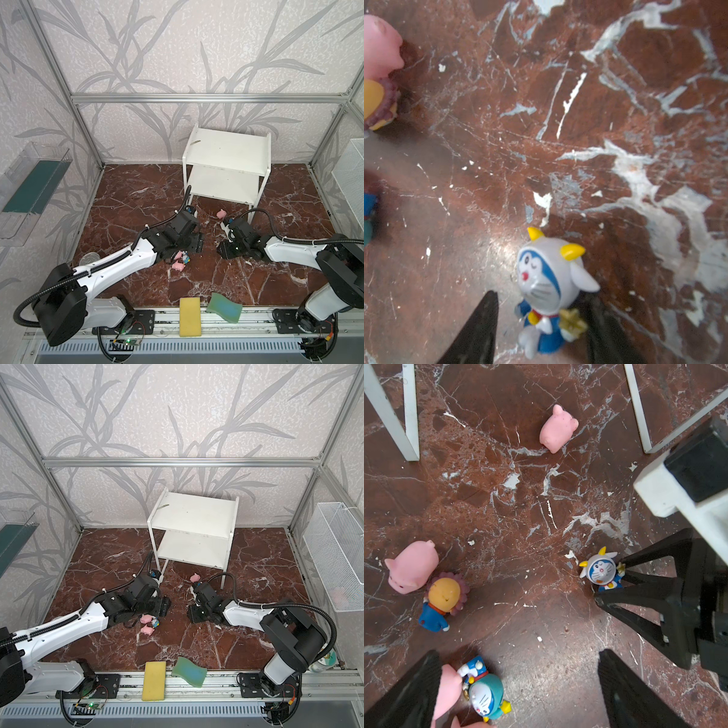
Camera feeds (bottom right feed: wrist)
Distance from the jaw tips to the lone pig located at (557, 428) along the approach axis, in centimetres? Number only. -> 18.8
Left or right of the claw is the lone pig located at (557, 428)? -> right
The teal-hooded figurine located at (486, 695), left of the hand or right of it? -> left
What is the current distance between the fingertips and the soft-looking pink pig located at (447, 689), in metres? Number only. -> 0.109
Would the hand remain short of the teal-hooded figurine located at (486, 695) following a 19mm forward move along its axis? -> Yes.
